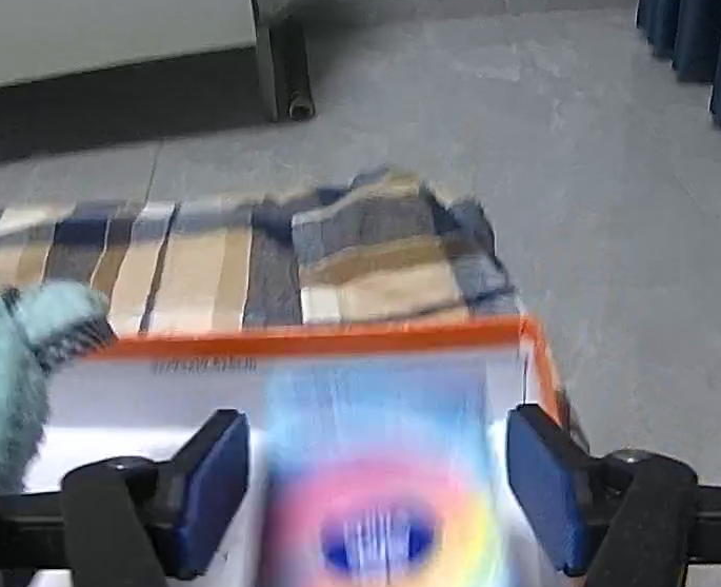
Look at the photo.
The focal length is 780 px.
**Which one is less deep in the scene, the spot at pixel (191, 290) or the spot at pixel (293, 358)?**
spot at pixel (293, 358)

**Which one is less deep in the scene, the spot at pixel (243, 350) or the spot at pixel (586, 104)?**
spot at pixel (243, 350)

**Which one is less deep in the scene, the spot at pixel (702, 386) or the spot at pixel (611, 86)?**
spot at pixel (702, 386)

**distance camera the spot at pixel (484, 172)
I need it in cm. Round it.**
111

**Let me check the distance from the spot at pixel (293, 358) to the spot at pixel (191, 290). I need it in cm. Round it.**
11

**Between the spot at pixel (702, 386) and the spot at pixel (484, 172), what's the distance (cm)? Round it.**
48

